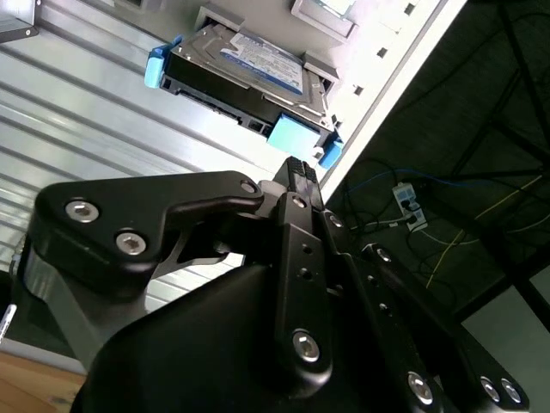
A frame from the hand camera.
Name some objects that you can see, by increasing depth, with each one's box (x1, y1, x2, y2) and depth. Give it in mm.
1. metal bracket: [194, 3, 245, 32]; 266 mm
2. metal bracket: [291, 0, 358, 43]; 286 mm
3. metal bracket: [302, 51, 340, 95]; 289 mm
4. white power strip: [393, 182, 428, 231]; 1340 mm

